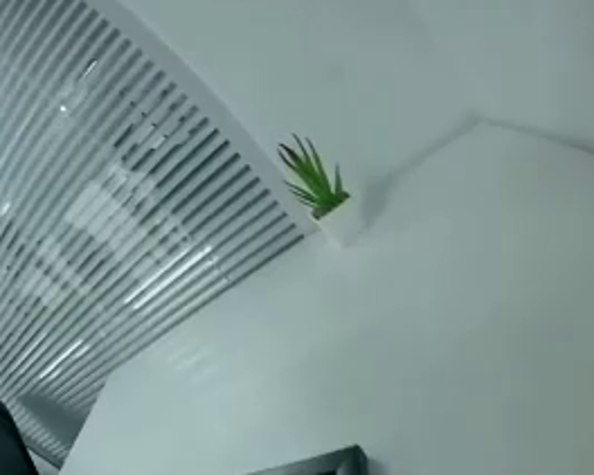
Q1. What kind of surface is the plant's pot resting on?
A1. It is resting on a smooth, pale, plain surface.

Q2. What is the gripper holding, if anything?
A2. Nothing that can be seen

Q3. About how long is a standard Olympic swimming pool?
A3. An Olympic swimming pool is 50 metres long.

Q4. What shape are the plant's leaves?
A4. Long, narrow and pointed

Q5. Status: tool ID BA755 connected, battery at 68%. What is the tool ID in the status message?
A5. The tool ID is BA755.

Q6. In this picture, how far from the camera is the small green plant at 313,181? In centimeters, please. Just the number.
A6. 46.7

